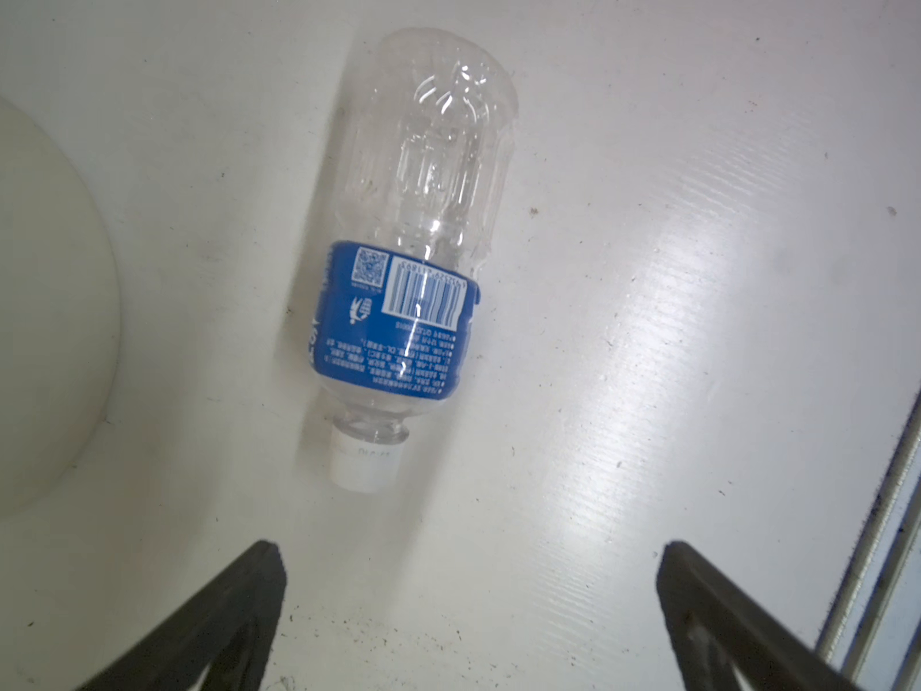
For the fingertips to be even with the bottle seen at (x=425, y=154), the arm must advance 93 mm.
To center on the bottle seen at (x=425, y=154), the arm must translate left.
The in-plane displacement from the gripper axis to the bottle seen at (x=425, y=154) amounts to 15 mm to the left and 83 mm up.
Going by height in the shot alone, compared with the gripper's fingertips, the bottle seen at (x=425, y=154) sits higher.
